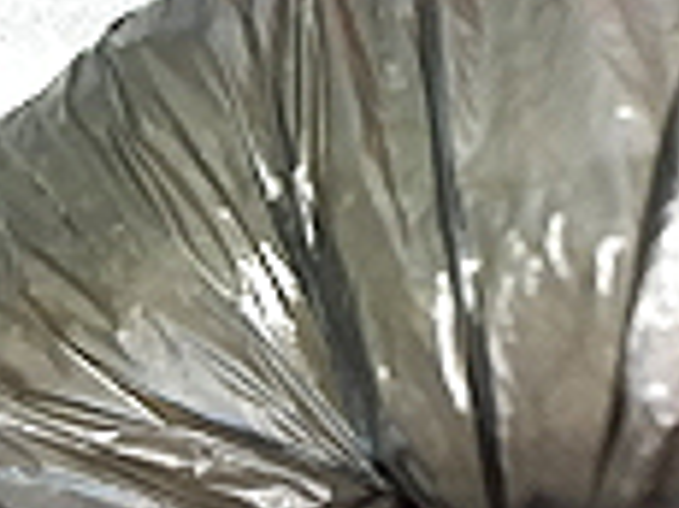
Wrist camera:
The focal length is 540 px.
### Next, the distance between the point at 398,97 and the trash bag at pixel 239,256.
54 millimetres.

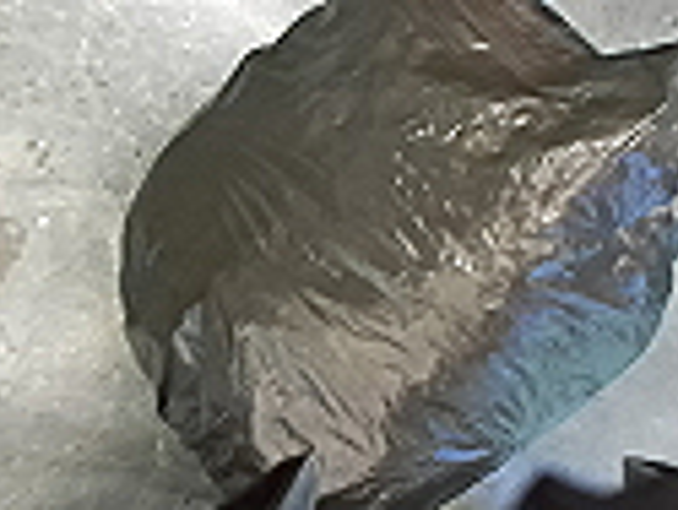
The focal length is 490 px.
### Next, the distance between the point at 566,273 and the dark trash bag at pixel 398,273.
71 millimetres.

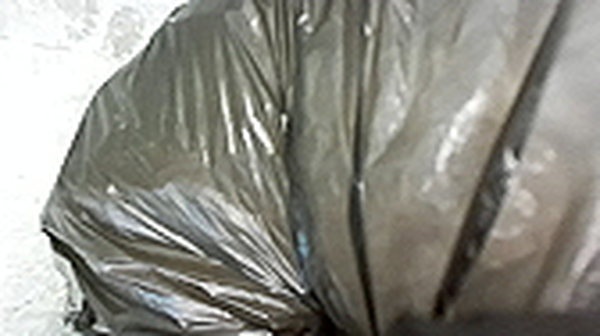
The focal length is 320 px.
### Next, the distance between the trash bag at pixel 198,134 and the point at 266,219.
49 millimetres.

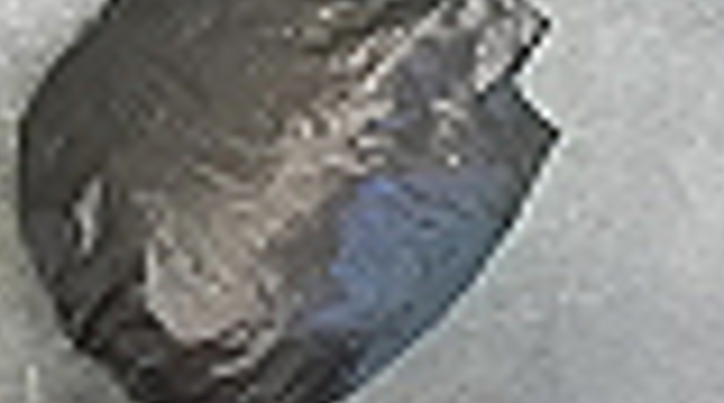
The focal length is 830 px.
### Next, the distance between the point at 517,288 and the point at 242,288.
426 millimetres.

